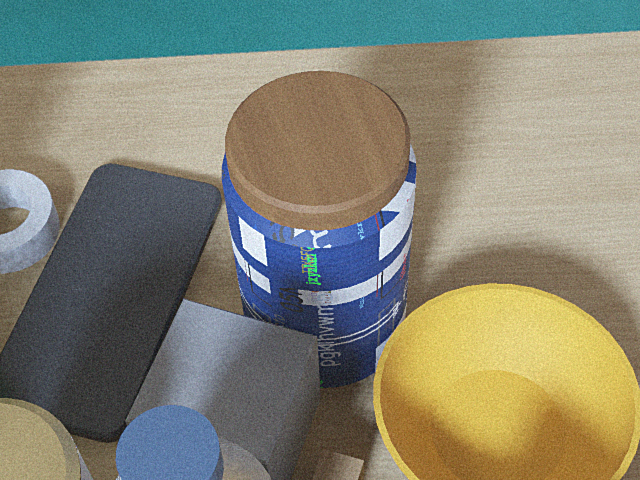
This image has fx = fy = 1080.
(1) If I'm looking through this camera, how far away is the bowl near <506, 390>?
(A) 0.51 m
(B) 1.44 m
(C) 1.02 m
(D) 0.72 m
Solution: A
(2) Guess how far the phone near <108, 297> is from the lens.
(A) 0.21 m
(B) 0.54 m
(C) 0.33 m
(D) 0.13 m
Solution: B
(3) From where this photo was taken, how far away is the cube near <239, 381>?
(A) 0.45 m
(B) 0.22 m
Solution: A
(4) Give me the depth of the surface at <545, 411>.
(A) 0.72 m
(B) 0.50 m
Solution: B
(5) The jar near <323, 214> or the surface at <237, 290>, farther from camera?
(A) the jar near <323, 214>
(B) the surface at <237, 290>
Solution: B
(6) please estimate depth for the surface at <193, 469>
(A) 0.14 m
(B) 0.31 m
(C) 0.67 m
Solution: B
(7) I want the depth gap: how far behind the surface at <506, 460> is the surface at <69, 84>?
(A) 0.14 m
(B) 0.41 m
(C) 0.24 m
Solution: A
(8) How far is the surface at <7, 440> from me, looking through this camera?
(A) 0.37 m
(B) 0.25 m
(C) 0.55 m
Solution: A
